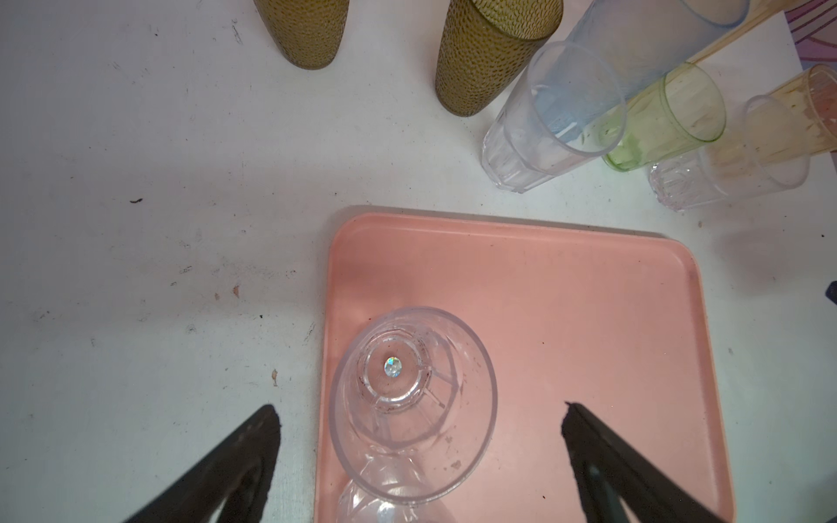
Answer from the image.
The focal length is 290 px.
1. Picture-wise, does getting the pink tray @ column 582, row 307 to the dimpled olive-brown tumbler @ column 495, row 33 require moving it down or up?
up
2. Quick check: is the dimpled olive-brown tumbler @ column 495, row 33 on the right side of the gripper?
yep
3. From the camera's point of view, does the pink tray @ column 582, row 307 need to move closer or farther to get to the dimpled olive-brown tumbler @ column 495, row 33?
closer
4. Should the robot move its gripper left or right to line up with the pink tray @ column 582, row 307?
right
